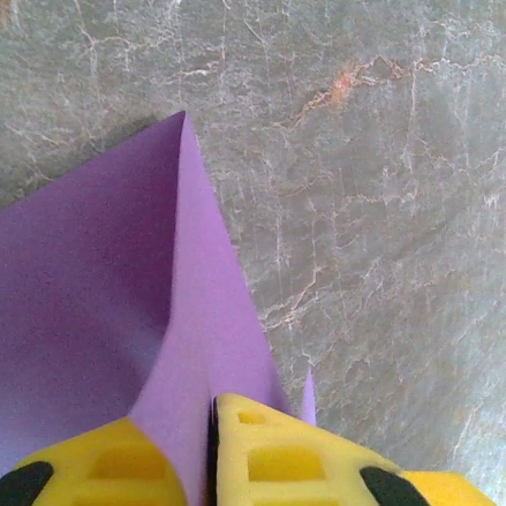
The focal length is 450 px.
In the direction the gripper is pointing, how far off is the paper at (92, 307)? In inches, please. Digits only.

0.9

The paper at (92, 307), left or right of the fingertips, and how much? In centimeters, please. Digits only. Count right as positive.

-2.9

